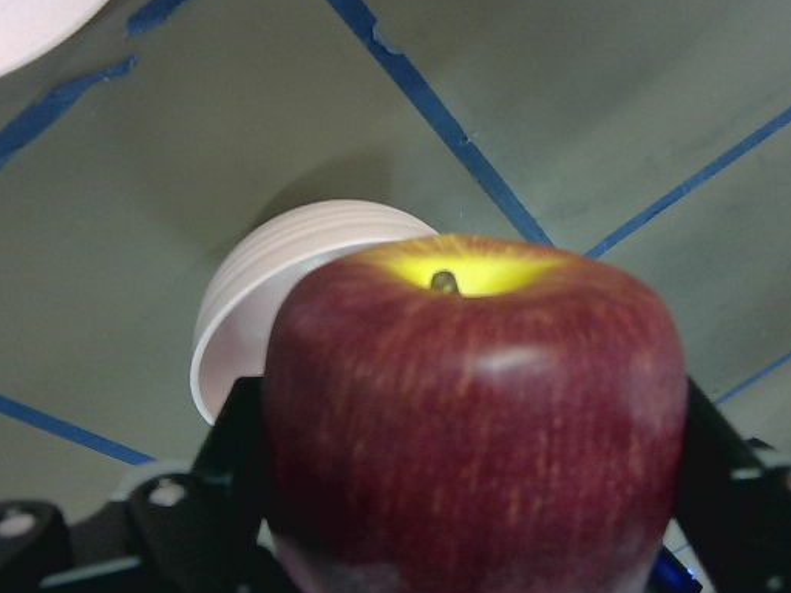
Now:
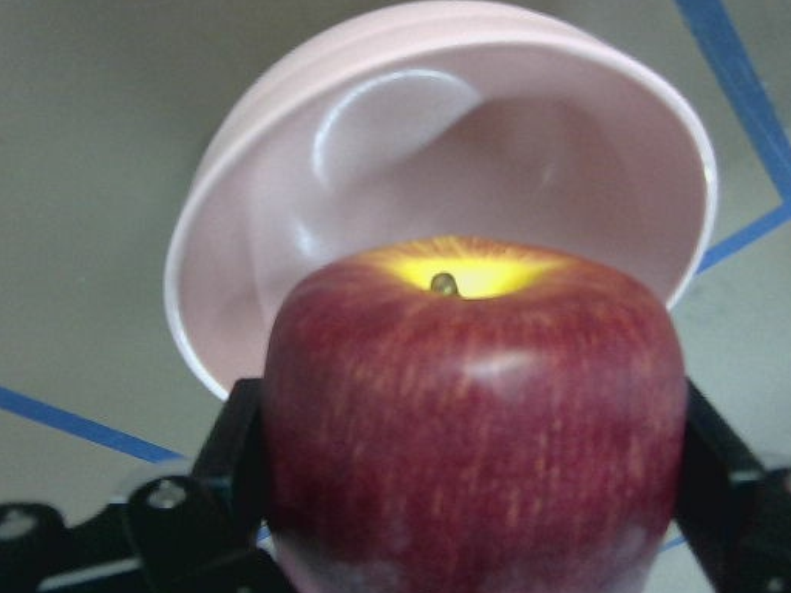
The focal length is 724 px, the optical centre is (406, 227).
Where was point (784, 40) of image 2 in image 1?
[533, 185]
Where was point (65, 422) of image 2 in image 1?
[76, 440]
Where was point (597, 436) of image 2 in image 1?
moved
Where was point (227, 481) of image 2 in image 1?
on the gripper
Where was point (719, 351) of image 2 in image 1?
hidden
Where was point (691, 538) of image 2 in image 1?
on the gripper
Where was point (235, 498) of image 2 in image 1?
on the gripper
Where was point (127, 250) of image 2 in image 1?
[134, 320]
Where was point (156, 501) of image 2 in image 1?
on the gripper
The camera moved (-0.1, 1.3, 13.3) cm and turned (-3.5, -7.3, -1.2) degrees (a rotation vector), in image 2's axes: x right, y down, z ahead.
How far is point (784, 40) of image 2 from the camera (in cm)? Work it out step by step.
In image 1: (533, 185)
Lens distortion: small
Corrected for the turn = (533, 185) rotated by (3.5, 7.3, 1.2) degrees = (633, 142)
Parallax in x = 633 - 784 = -151 px
Pixels from centre = 633 - 406 = 227 px
Depth = (focal length × move right - pixels from centre × move ahead) / parallax = (724 × (-0.1) - 227 × 13.3) / (-151) = (-72.4 - 3019.1) / (-151) = -3091.5 / (-151) = 20.5 cm
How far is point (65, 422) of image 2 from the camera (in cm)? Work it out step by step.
In image 1: (76, 440)
Lens distortion: small
Corrected for the turn = (76, 440) rotated by (3.5, 7.3, 1.2) degrees = (182, 378)
Parallax in x = 182 - 65 = 117 px
Pixels from centre = 182 - 406 = -224 px
Depth = (focal length × move right - pixels from centre × move ahead) / parallax = (724 × (-0.1) - (-224) × 13.3) / 117 = (-72.4 - (-2979.2)) / 117 = 2906.8 / 117 = 24.8 cm
